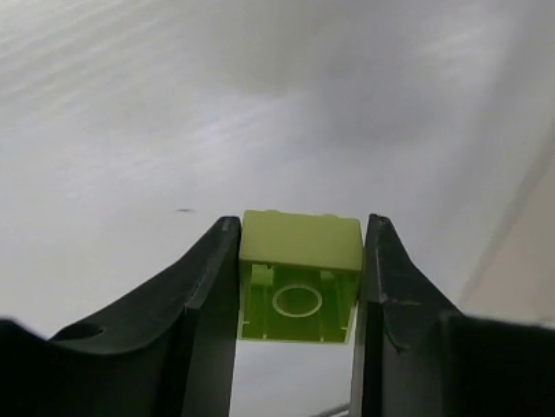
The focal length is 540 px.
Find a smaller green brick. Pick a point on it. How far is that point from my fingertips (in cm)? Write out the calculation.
Where the fingertips would meet: at (285, 232), depth ≈ 14.9 cm
Smaller green brick: at (299, 259), depth ≈ 12.8 cm
Ahead = object depth - fingertip depth = 12.8 - 14.9 = -2.1 cm
Right of the fingertips ≈ 0.4 cm
Down from the fingertips ≈ 0.4 cm
Total distance = √(ahead² + right² + down²) = √((-2.1)² + 0.4² + 0.4²) = 2.2 cm
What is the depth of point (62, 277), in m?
0.233
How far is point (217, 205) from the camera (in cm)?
22.6
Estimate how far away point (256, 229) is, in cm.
13.6
